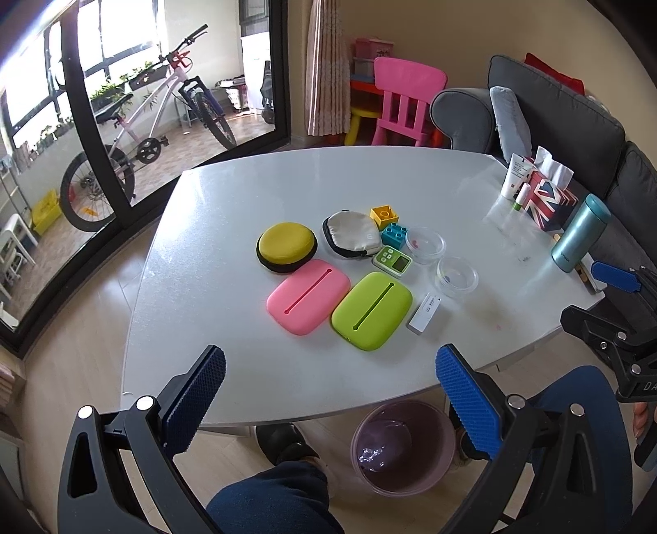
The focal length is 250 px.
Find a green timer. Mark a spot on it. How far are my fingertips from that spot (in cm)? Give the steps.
Where the fingertips would meet: at (331, 344), depth ~ 13.1 cm
Green timer: at (389, 260), depth ~ 33.2 cm
Ahead = object depth - fingertip depth = 33.2 - 13.1 = 20.1 cm
Right of the fingertips ~ 7.7 cm
Down from the fingertips ~ -5.9 cm
Straight-line distance = sqrt(ahead**2 + right**2 + down**2) = sqrt(20.1**2 + 7.7**2 + (-5.9)**2) = 22.3 cm
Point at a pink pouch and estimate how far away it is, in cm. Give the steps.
Position in the image: (308, 295)
Edge pixels: (289, 276), (329, 316)
Span in pixels = sqrt((329 - 289)**2 + (316 - 276)**2) = 57 px
Real span ~ 6.8 cm
Distance from the camera = focal length * real span / span in pixels = 250 * 6.8 / 57 = 29.8 cm
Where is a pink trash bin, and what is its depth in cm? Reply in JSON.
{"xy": [425, 464], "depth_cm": 43.2}
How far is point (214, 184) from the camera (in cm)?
45.7
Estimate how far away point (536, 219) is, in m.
0.420
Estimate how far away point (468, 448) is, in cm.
43.4
